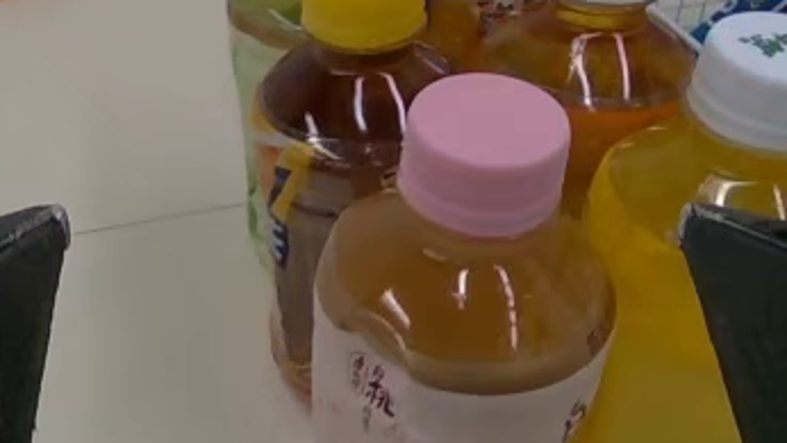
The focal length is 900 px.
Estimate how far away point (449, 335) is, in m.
0.17
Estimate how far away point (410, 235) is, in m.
0.17
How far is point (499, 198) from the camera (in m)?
0.16
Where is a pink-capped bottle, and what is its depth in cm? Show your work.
Pixel: (465, 301)
Edge pixels: (314, 315), (591, 398)
Size in the image = sqrt((591 - 314)**2 + (398 - 315)**2) = 289 px
Real size ~ 5.9 cm
Depth = focal length * real size / size in the image = 900 * 5.9 / 289 = 18.4 cm
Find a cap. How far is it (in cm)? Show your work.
Pixel: (485, 146)
Edge pixels: (403, 141), (562, 168)
Size in the image = sqrt((562 - 403)**2 + (168 - 141)**2) = 161 px
Real size ~ 2.9 cm
Depth = focal length * real size / size in the image = 900 * 2.9 / 161 = 16.2 cm
